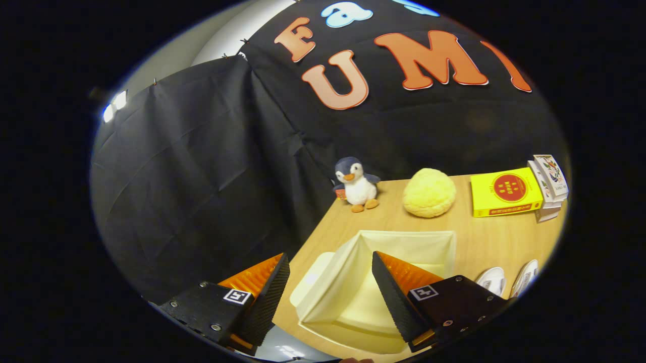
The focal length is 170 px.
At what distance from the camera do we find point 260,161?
0.831 metres

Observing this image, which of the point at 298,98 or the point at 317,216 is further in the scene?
the point at 317,216

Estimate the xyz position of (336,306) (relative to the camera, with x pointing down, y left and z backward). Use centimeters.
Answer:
(27.3, -1.7, -24.7)

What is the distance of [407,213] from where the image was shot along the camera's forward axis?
492mm

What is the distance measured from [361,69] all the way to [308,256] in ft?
2.667

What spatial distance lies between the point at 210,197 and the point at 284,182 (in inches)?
16.84

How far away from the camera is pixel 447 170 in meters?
0.574

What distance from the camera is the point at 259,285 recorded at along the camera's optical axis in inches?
3.32

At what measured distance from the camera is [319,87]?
615 millimetres

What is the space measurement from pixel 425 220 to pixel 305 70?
83.3cm

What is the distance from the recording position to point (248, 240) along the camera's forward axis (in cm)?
76.8

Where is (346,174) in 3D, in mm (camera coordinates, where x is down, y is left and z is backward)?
(-50, -61, -536)

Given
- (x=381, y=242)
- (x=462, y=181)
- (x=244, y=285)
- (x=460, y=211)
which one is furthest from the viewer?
(x=462, y=181)

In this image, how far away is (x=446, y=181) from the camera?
1.256 ft

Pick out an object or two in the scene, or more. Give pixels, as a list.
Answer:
- wooden table (484, 237)

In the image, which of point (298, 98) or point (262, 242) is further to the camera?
point (262, 242)

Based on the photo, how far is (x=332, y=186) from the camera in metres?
1.067

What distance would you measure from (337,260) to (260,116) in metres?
0.900
